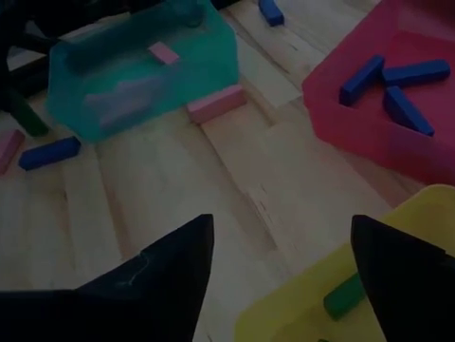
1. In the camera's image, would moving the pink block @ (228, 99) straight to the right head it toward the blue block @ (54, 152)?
no
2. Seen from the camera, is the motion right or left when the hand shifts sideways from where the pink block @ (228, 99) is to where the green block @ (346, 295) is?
right
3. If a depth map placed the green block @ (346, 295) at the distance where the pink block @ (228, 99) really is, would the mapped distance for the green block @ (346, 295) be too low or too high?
too high
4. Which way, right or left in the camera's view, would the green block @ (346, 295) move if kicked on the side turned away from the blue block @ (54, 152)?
left
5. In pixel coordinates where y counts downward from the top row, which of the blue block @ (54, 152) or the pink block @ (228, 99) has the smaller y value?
the pink block
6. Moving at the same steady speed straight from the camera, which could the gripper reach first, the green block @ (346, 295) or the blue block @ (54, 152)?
the green block
